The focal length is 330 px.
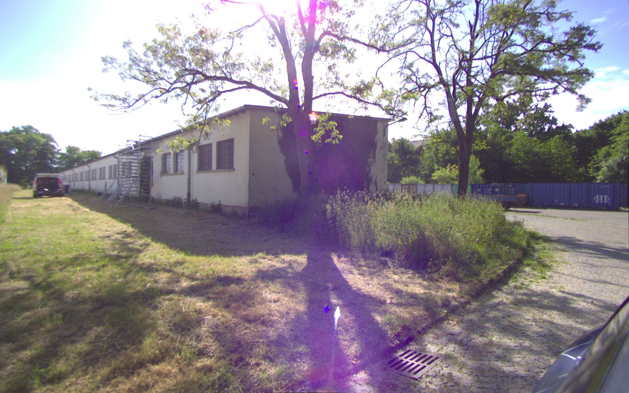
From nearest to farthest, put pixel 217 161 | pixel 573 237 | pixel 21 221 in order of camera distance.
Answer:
pixel 21 221 < pixel 573 237 < pixel 217 161

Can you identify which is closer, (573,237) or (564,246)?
(564,246)

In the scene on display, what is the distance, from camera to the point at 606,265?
7.13m

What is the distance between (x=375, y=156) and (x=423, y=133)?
3.01 meters

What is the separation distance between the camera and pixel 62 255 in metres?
5.80

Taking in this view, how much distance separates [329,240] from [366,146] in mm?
10781

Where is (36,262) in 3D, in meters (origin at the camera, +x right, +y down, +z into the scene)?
(-4.48, 1.09, 5.31)

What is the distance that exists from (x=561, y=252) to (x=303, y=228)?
7.05 metres

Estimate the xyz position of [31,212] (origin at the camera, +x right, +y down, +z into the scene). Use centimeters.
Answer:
(-1156, 80, 1349)

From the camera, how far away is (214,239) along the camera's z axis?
27.7 ft

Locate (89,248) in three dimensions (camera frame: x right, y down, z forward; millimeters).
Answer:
(-4623, 1120, 6811)

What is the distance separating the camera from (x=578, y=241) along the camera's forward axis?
10.8 metres

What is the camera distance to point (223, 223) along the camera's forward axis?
1184cm

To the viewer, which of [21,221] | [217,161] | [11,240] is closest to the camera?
[11,240]

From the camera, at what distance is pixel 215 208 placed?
50.0 ft

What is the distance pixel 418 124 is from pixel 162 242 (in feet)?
53.3

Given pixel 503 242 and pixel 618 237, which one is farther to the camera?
pixel 618 237

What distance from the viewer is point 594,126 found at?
70.3m

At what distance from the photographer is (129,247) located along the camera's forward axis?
698 centimetres

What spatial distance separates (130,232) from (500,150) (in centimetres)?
6332

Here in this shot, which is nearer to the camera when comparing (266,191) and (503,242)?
(503,242)

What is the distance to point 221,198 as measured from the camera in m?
15.3

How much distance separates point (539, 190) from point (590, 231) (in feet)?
83.0
